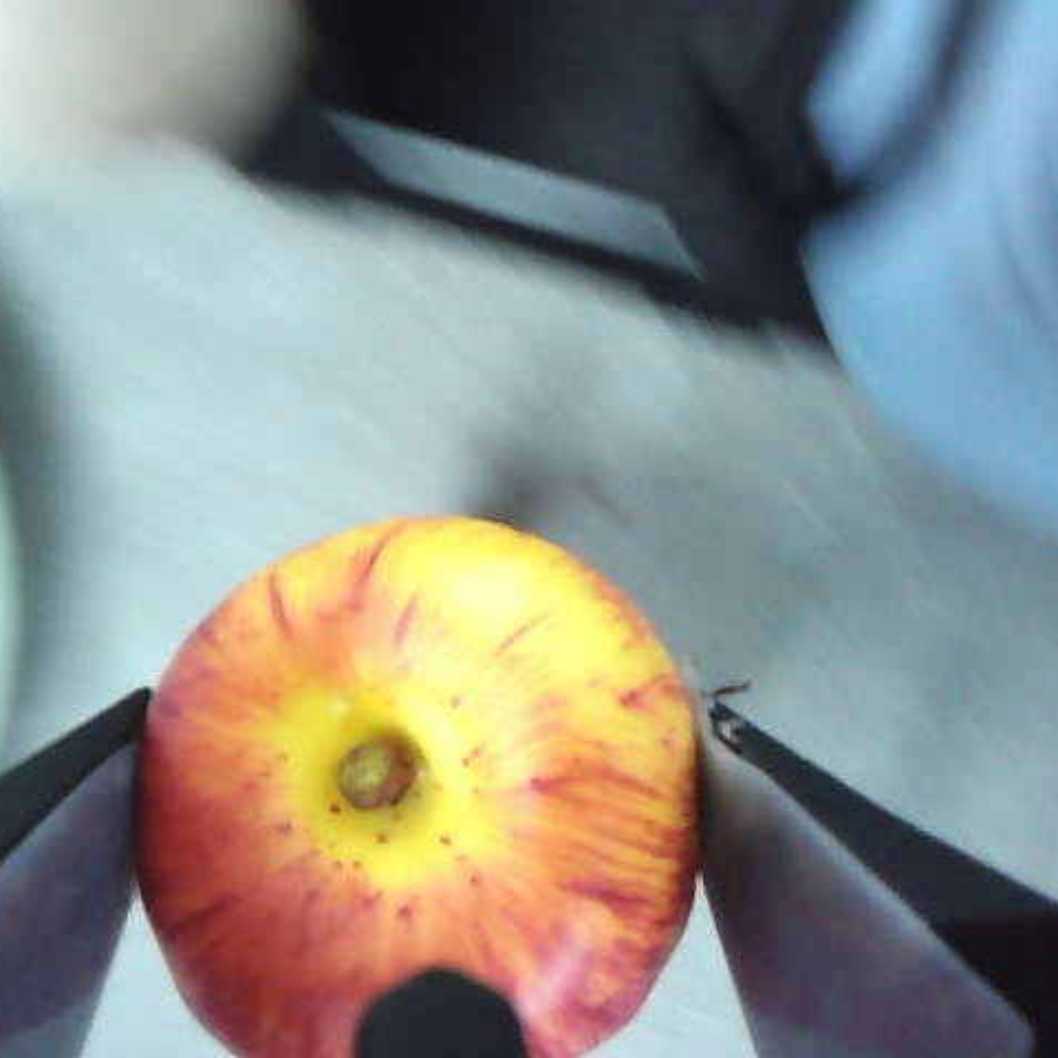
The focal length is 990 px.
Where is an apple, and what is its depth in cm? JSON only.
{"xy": [419, 759], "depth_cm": 10.6}
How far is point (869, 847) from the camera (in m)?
0.09
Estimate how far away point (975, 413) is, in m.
0.16
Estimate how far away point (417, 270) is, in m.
0.22
